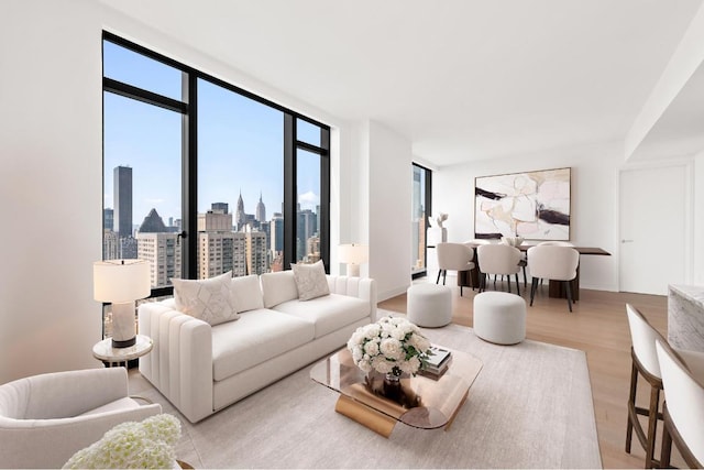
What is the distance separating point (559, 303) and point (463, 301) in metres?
1.41

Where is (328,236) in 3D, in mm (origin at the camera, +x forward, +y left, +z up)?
(4609, 359, -17)

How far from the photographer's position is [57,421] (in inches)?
40.9

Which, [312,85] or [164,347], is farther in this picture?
[312,85]

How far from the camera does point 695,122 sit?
3.34 meters

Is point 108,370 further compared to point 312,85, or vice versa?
point 312,85

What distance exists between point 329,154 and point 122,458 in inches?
169

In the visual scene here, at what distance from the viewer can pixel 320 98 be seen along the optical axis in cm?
386

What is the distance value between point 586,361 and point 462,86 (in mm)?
3025

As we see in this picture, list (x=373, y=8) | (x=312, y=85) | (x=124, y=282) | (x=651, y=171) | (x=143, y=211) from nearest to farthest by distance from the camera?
(x=124, y=282) < (x=373, y=8) < (x=143, y=211) < (x=312, y=85) < (x=651, y=171)

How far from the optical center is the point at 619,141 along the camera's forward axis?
541 cm

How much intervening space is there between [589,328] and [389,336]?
3111 millimetres

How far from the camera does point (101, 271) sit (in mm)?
1797

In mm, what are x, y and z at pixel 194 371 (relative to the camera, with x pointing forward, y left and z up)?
(1801, 936, -808)

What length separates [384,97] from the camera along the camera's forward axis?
3789 mm

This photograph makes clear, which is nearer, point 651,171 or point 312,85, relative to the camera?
point 312,85

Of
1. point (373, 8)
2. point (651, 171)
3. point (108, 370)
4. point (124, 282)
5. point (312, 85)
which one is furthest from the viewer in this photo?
point (651, 171)

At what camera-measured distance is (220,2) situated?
2.23m

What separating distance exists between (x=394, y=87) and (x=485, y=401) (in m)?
3.21

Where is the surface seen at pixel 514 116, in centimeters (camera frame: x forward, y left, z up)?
(432, -231, 169)

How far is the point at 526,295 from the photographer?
17.0 ft

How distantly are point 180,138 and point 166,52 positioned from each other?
72 centimetres

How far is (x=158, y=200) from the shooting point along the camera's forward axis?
9.18ft
